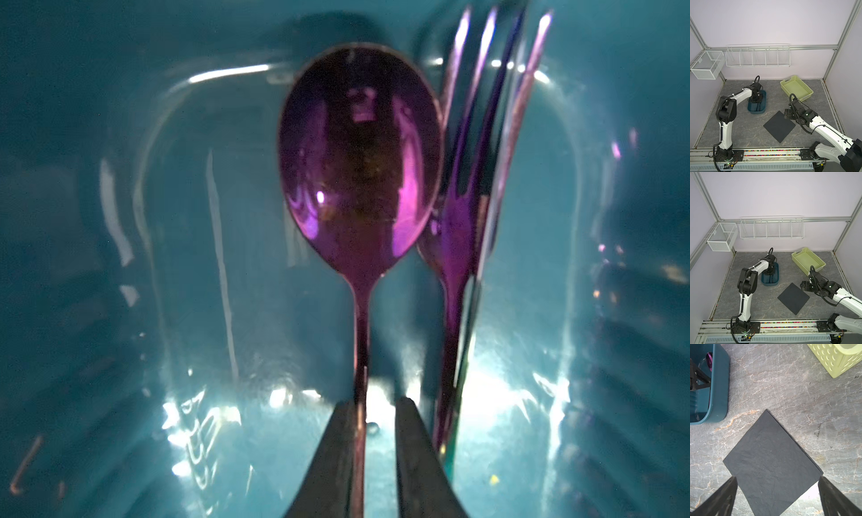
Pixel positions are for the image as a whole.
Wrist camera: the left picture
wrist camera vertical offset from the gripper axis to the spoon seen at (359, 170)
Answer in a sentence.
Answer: The vertical component of the spoon seen at (359, 170)'s offset from the gripper axis, in the wrist image, is 71 millimeters up.
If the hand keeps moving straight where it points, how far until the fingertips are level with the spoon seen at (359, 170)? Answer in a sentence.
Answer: Ignoring sideways offset, the spoon seen at (359, 170) is ahead of the fingertips along the gripper's axis by 11 millimeters.
